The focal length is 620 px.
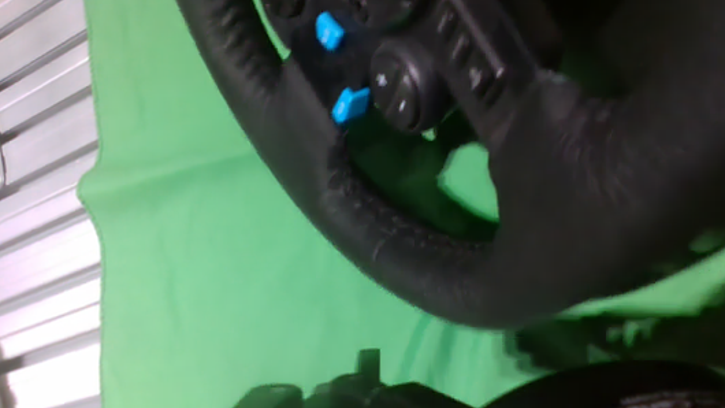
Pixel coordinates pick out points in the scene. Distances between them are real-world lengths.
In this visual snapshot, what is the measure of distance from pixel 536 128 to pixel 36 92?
46.9cm

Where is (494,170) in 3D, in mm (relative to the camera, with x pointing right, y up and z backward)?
(38, 10, -175)

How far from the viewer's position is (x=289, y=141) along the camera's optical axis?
27.4 cm

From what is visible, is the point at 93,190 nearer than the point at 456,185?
No

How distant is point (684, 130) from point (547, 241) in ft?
0.17

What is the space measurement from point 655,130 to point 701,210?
0.02 metres

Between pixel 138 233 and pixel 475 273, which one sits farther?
pixel 138 233

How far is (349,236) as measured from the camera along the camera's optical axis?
259 millimetres

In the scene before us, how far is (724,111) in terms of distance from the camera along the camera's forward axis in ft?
0.34

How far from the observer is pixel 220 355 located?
394 millimetres

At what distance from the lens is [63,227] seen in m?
0.47

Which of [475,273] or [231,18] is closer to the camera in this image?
[475,273]

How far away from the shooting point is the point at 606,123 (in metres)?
0.13

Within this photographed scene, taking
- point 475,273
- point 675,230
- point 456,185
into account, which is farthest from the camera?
point 456,185

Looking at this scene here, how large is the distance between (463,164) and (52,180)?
327mm

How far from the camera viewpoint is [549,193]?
0.15 metres

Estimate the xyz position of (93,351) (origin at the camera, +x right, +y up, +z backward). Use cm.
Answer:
(-19.0, -10.4, -44.4)

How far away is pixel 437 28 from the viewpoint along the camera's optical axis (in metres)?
0.18

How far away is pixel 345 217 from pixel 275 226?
132 mm

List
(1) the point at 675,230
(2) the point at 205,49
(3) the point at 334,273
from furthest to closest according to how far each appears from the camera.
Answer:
(3) the point at 334,273 > (2) the point at 205,49 > (1) the point at 675,230

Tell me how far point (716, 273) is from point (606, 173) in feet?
0.61

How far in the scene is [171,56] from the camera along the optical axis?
0.44m

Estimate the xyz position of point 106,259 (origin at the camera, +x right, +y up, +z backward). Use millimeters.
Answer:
(-182, -39, -446)
